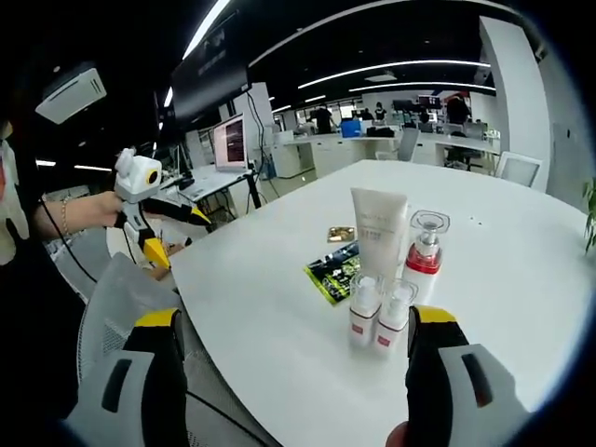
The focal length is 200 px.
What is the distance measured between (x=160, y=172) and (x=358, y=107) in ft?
18.036

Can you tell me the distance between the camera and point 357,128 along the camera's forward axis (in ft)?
8.400

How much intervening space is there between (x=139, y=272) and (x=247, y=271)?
243 mm

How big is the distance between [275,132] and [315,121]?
1.039 metres

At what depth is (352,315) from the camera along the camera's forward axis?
186 millimetres

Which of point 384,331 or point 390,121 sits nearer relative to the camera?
point 384,331

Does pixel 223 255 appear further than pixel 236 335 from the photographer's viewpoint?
Yes

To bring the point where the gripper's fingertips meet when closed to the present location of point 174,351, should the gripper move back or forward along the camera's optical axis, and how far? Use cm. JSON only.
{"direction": "back", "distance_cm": 6.5}

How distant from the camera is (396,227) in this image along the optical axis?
0.173 meters

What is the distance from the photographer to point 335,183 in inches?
32.92

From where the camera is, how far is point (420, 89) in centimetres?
345.8

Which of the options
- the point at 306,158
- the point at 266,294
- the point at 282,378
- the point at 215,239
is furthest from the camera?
the point at 306,158

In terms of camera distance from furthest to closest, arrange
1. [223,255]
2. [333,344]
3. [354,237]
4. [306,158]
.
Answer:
[306,158] → [223,255] → [354,237] → [333,344]

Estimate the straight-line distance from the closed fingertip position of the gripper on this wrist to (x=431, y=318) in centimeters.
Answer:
8.0

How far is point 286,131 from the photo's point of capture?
3.626 meters

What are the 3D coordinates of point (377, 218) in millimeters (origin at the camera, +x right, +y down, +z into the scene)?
(82, -6, 184)

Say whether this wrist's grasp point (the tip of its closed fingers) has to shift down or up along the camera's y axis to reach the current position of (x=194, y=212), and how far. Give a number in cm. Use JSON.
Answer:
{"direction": "up", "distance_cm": 7.7}

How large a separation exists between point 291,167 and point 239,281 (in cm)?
369.5

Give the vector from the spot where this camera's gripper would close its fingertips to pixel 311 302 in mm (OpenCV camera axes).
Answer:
(15, 74, 179)

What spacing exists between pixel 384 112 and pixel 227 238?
5162 millimetres

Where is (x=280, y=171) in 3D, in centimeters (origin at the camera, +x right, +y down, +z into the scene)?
(-29.6, -106.4, 391.0)

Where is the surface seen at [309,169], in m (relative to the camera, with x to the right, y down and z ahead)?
(0.305, -1.151, 4.077)

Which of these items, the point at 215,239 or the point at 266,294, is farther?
the point at 215,239

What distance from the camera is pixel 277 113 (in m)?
4.731

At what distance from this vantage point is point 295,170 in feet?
12.936

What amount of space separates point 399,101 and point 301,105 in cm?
264.2

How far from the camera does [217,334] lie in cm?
27.0
